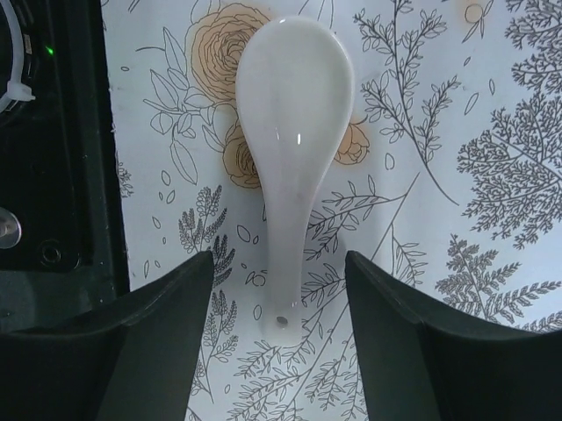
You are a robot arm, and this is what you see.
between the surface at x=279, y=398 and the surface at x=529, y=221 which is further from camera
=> the surface at x=279, y=398
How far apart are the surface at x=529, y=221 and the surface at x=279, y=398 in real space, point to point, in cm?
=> 14.4 centimeters
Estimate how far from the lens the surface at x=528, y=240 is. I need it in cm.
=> 14.8 centimeters
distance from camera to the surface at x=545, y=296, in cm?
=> 15.4 centimeters
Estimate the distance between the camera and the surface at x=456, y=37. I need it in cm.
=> 13.2 centimeters
